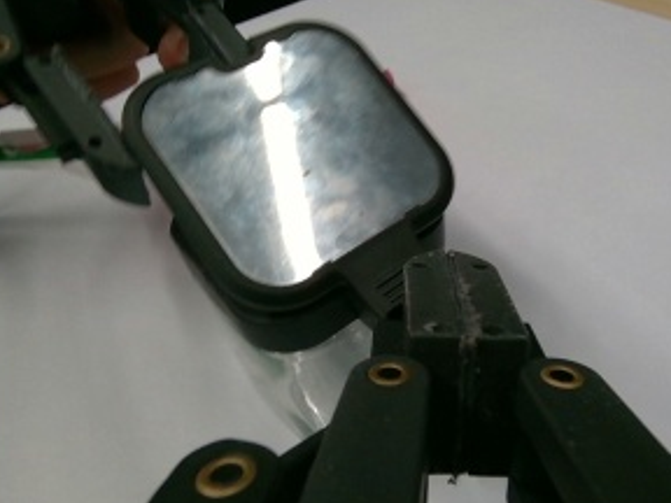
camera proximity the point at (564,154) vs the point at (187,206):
The point at (187,206)
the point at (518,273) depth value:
9 inches
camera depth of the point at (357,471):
2 inches
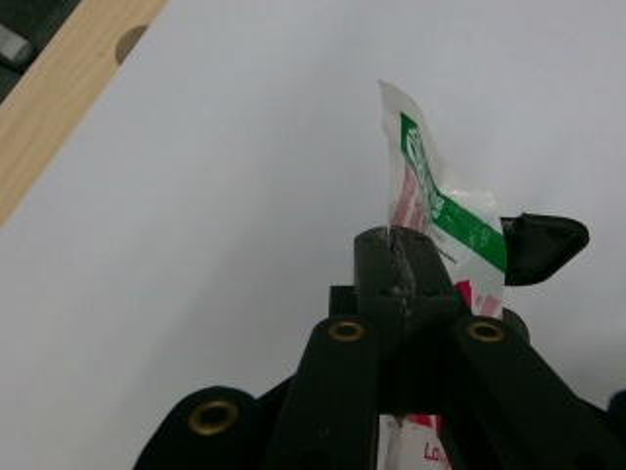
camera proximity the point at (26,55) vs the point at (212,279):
The point at (212,279)
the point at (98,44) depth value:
17 inches
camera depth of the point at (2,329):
15 inches
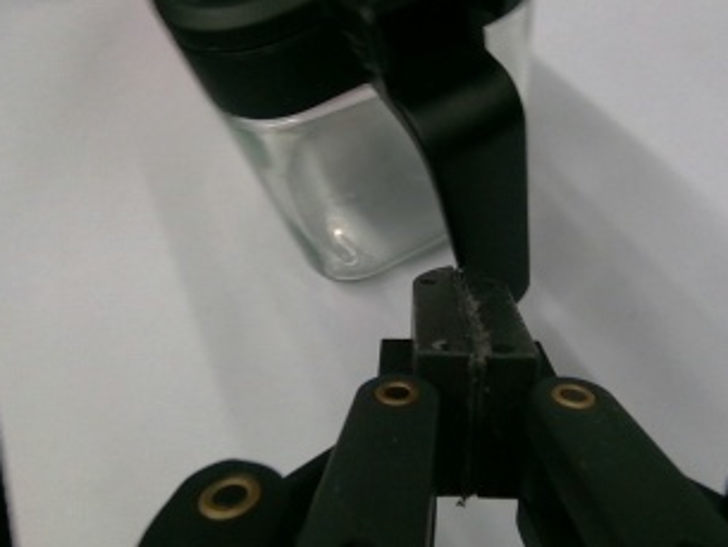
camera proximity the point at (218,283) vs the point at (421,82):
The point at (421,82)
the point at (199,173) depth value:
8 inches
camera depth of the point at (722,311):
5 inches
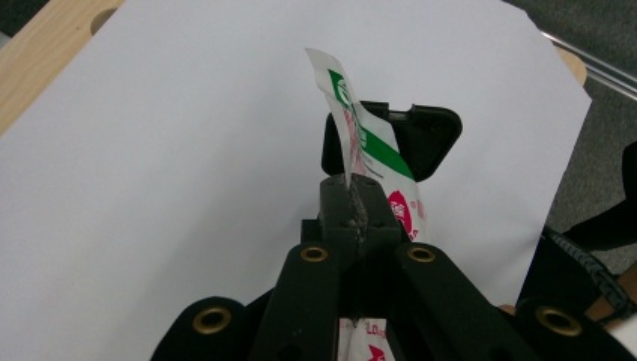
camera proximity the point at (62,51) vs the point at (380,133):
The point at (380,133)
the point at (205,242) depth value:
12 inches
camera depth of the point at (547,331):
2 inches
